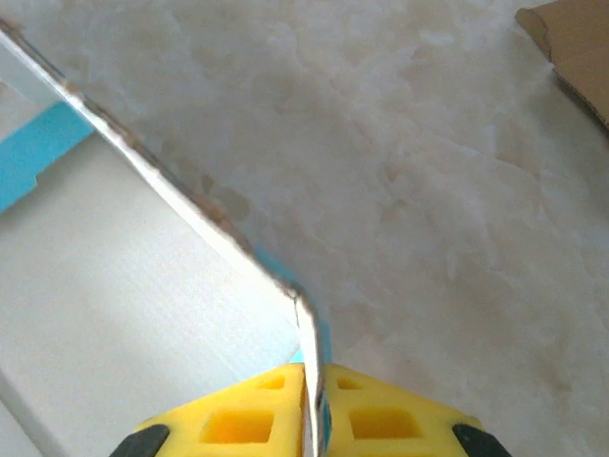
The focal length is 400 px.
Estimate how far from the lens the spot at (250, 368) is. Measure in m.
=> Depth: 0.212 metres.
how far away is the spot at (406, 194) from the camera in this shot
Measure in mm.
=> 253 millimetres from the camera.
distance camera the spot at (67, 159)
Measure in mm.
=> Maybe 250 millimetres.
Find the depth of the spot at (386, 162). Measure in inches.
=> Estimated at 10.2 inches.
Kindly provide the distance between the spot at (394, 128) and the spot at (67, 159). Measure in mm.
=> Somewhere around 210 millimetres.
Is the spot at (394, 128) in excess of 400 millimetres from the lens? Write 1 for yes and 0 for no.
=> 0
